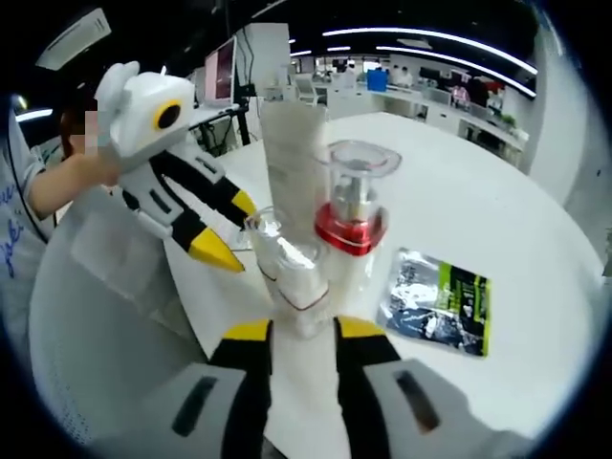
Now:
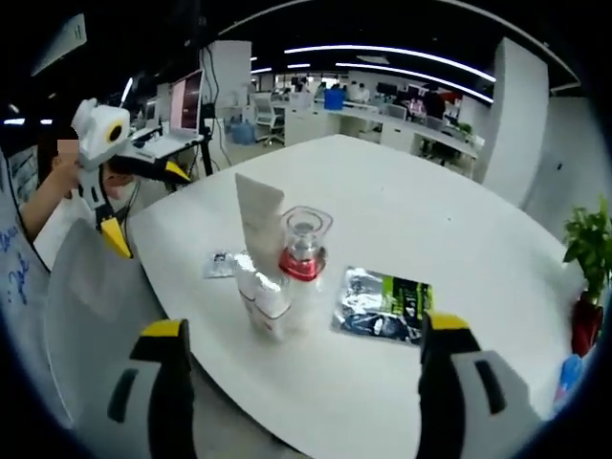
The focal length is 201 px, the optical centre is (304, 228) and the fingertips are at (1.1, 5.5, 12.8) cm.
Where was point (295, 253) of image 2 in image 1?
[342, 208]
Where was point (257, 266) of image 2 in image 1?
[282, 229]
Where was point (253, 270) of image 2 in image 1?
[275, 234]
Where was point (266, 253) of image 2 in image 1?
[296, 209]
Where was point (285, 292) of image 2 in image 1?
[321, 269]
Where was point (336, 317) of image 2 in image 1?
[382, 311]
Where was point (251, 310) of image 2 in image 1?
[273, 294]
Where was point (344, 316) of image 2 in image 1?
[392, 310]
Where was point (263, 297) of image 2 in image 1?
[287, 277]
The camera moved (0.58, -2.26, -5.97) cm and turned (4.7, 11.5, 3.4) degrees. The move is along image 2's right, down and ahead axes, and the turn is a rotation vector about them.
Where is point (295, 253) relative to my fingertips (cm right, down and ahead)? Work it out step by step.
In image 1: (342, 208)
Lens distortion: small
Without the rotation = (342, 208) rotated by (-4.7, -11.5, -3.4) degrees = (300, 224)
Parallax in y = 224 - 253 = -29 px
Pixels from centre = 224 - 228 = -4 px
Depth = (focal length · move down - pixels from centre · move ahead) / parallax = (201 · (-2.26) - (-4) · (-5.97)) / (-29) = (-454.26 - 23.88) / (-29) = -478.14 / (-29) = 16.5 cm
Right of the camera = (x - centre x) · depth / focal length = (295 - 304) · 16.5 / 201 = -0.7 cm
Down from the camera = (y - centre y) · depth / focal length = (253 - 228) · 16.5 / 201 = 2.1 cm
From the fingertips = (right, down, depth) - fingertips = (-0.7, 2.1, 16.5) - (1.1, 5.5, 12.8) = (-1.8, -3.4, 3.7) cm
Between the fingers? no
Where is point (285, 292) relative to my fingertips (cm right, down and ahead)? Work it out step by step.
In image 1: (321, 269)
Lens distortion: small
Without the rotation = (321, 269) rotated by (-4.7, -11.5, -3.4) degrees = (283, 287)
Parallax in y = 287 - 292 = -5 px, too small to triangulate
Depth by eye ≈ 17.0 cm
Right of the camera ≈ -1.7 cm
Down from the camera ≈ 5.6 cm
From the fingertips = (right, down, depth) - fingertips = (-1.7, 5.6, 17.0) - (1.1, 5.5, 12.8) = (-2.8, 0.1, 4.2) cm
Between the fingers? no
